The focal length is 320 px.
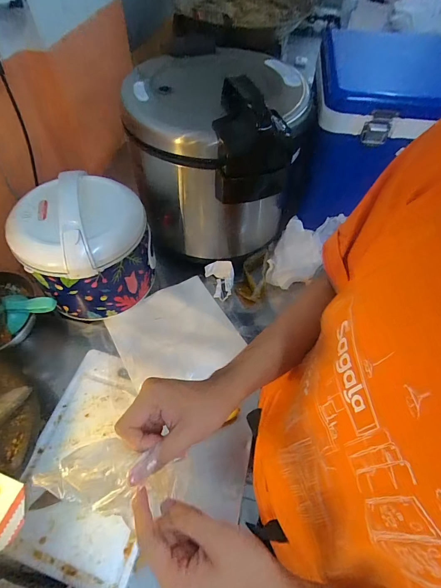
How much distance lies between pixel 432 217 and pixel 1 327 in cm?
75.8

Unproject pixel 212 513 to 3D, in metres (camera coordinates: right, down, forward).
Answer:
(-0.014, 0.402, 0.593)

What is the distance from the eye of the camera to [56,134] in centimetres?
108.7

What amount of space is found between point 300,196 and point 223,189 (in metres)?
0.29

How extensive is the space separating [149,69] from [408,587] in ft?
2.92

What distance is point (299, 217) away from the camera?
0.83 m

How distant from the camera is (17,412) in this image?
1.936 feet

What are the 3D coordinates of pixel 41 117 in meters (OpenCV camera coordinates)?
(-0.545, -0.540, 0.988)

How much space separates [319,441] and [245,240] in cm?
56.8

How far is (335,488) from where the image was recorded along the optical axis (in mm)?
279

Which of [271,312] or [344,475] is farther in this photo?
[271,312]

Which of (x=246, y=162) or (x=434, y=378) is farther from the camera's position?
(x=246, y=162)

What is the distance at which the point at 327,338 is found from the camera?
339mm

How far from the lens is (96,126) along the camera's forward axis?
1.20 meters

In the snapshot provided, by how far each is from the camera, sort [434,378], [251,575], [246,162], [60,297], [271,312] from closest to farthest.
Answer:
[434,378]
[251,575]
[246,162]
[60,297]
[271,312]

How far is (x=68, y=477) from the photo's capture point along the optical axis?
30.7cm

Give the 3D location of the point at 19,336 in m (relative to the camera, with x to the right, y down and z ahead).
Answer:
(-0.417, 0.089, 0.673)

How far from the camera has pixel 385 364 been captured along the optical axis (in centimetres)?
23.0

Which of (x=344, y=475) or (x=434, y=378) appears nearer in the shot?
(x=434, y=378)

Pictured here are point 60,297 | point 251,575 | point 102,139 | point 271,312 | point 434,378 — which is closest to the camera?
point 434,378

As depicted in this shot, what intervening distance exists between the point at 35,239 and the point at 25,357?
322 millimetres

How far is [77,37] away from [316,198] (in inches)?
32.07

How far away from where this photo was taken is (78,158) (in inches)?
49.09
